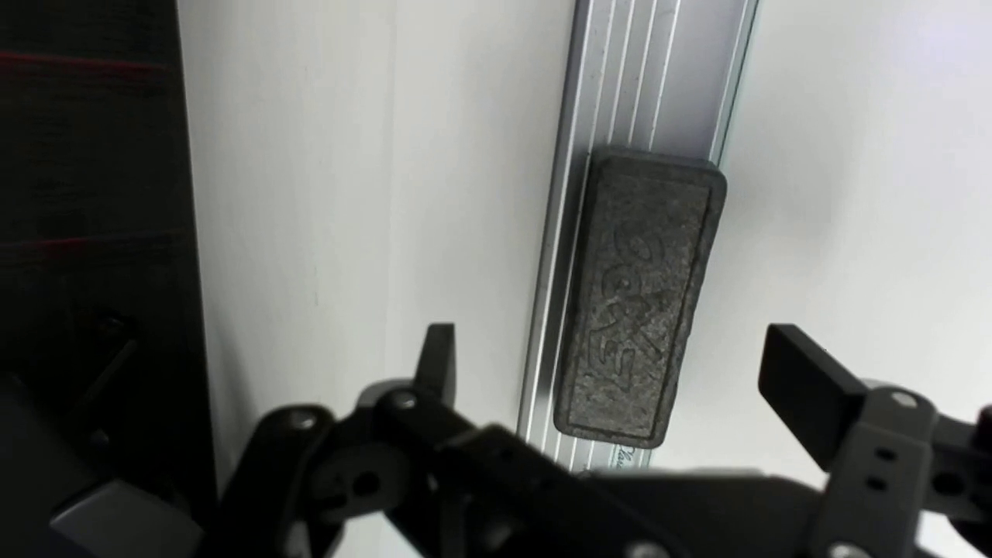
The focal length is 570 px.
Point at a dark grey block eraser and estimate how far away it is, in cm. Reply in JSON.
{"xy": [656, 194], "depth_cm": 21.4}
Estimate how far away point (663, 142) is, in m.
0.234
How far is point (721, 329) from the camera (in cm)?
26.2
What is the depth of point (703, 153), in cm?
23.6
